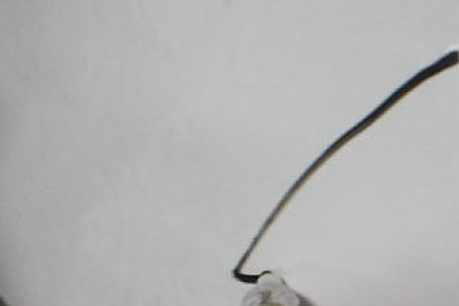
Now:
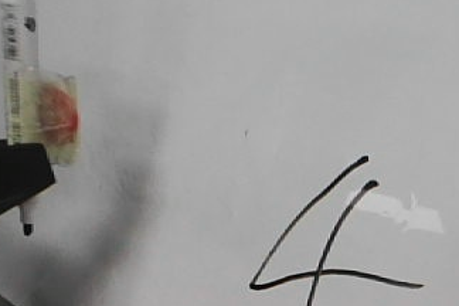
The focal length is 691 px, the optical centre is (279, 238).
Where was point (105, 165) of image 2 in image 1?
[26, 41]
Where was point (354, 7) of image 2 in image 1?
out of view
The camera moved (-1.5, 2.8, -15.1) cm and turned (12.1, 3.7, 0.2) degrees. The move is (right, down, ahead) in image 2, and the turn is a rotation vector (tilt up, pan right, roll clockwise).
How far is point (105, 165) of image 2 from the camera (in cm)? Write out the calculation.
Match in image 1: (26, 41)
Lens distortion: small
Without the rotation = (26, 41) rotated by (-12.1, -3.7, -0.2) degrees = (-16, 190)
Shift in x = -16 - 105 = -121 px
Pixels from centre = -16 - 279 = -295 px
Depth = (focal length * move right - pixels from centre * move ahead) / shift = (691 * (-1.5) - (-295) * (-15.1)) / (-121) = (-1036.5 - 4454.5) / (-121) = -5491 / (-121) = 45.4 cm
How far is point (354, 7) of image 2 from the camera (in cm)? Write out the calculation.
Match in image 1: out of view, so can't triangulate
Depth ~ 32.1 cm
